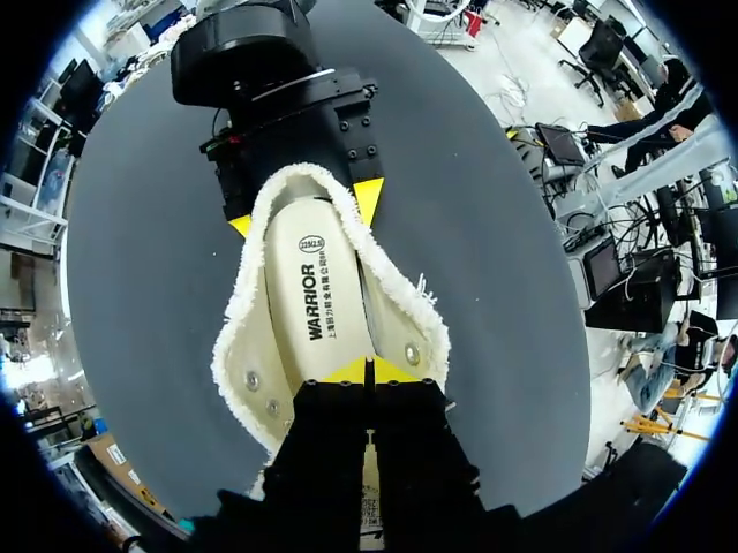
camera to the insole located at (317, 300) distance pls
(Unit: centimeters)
15.3 centimeters
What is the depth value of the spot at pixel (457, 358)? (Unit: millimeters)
178 millimeters
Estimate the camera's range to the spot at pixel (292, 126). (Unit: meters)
0.190 meters
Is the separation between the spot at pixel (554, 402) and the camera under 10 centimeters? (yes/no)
no
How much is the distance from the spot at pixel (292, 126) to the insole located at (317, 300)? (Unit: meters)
0.162 meters
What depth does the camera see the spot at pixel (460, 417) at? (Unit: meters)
0.174 meters
